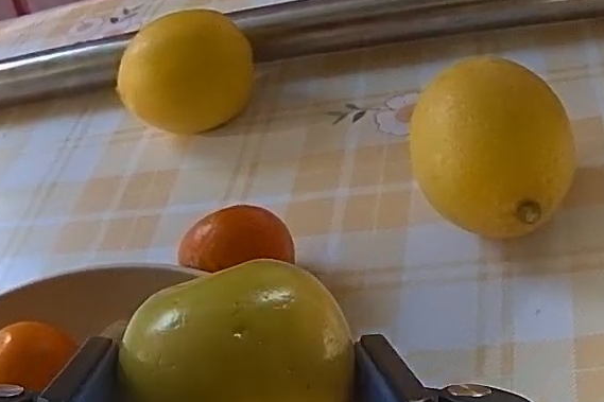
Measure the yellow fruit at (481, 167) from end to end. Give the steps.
Real size: about 5.5 cm
Edge pixels: (454, 222), (530, 70)
Apparent size = sqrt((530 - 454)^2 + (222 - 70)^2) = 170 px
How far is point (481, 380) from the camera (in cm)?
22.3
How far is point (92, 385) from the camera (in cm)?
11.7
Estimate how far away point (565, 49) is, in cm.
32.7
